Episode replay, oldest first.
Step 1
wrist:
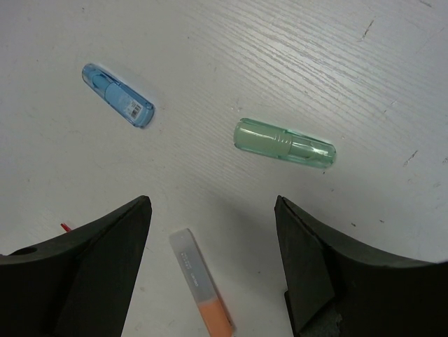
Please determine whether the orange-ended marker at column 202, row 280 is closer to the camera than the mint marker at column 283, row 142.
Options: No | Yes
No

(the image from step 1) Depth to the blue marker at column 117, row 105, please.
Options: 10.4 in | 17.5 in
10.4 in

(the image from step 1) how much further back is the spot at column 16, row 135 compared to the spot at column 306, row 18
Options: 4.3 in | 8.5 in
4.3 in

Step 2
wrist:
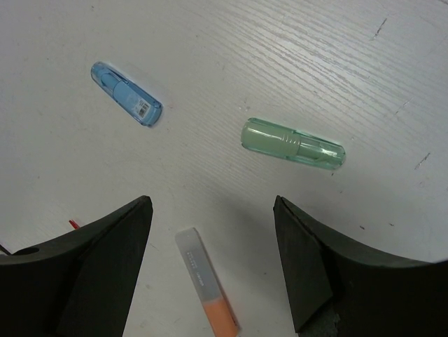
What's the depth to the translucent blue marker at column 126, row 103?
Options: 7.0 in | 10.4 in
10.4 in

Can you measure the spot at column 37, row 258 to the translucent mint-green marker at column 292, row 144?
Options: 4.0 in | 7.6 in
7.6 in

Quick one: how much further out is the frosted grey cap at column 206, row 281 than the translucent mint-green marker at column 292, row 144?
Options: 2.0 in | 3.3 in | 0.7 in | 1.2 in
2.0 in

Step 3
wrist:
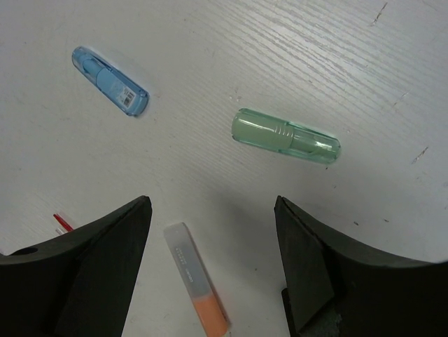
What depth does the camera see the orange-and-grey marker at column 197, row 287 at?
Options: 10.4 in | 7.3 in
10.4 in

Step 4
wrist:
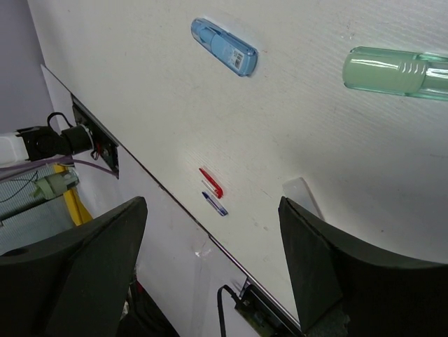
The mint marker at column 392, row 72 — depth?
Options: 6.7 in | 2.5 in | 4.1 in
6.7 in

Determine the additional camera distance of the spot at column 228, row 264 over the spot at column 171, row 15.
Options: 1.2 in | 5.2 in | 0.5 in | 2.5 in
5.2 in

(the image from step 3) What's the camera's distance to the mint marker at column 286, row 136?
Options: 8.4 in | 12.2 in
8.4 in

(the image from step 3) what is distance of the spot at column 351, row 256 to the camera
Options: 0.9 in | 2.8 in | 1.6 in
2.8 in

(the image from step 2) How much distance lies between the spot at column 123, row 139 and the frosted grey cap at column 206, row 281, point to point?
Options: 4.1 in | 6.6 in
6.6 in

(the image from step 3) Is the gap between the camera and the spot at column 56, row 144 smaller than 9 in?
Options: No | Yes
No

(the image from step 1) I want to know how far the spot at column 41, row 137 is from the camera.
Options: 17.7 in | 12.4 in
12.4 in

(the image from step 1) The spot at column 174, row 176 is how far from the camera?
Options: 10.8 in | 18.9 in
10.8 in

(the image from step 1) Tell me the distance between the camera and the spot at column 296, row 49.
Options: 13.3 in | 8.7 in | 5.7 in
8.7 in

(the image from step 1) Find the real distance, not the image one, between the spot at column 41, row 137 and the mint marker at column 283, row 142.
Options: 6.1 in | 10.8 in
10.8 in

